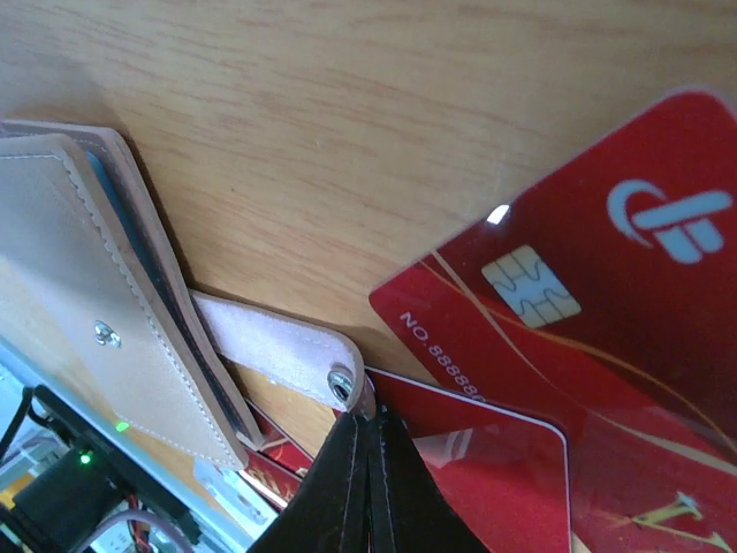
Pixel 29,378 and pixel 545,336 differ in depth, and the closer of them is pixel 545,336.
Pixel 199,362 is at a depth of 4.7 inches.
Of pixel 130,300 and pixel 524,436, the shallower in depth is pixel 524,436.
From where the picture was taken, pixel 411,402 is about 3.4 inches away.
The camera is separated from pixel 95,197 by 3.4 inches.
